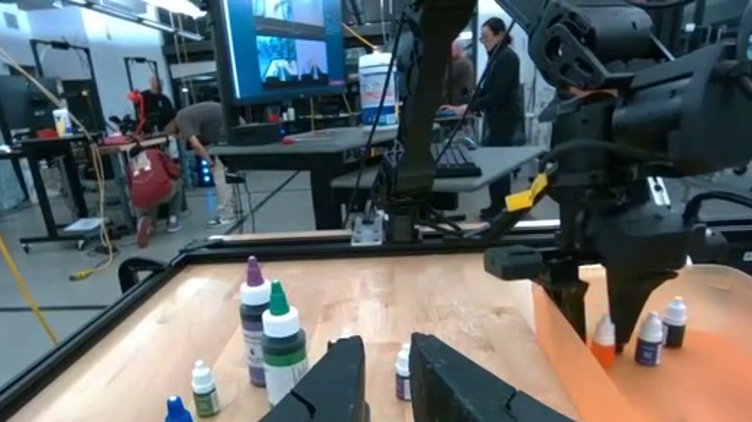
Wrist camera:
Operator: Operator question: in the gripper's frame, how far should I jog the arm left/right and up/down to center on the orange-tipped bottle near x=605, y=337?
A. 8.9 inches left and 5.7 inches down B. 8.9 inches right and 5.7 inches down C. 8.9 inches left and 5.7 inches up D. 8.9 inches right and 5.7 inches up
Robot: B
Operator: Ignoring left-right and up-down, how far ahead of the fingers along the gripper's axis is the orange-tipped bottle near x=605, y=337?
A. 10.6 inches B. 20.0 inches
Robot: A
